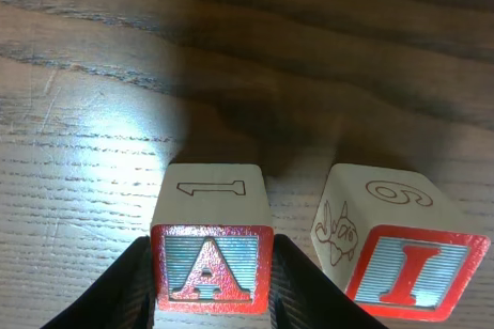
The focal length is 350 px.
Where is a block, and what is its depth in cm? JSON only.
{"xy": [211, 201], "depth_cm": 9.0}
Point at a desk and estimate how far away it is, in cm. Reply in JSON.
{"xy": [30, 51], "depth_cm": 9.6}
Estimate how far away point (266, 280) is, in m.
0.087
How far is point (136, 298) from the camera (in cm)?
7.9
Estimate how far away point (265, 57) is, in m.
0.096
